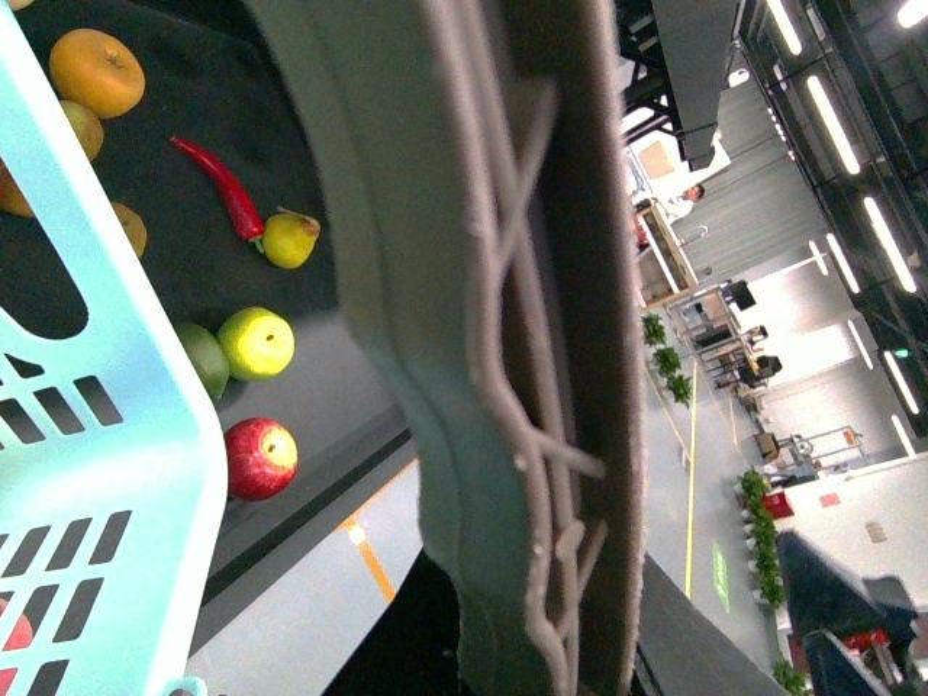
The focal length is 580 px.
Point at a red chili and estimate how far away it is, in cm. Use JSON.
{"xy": [247, 221], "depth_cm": 69.9}
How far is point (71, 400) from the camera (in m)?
0.234
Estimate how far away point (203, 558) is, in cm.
21.5
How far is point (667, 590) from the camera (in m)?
0.072
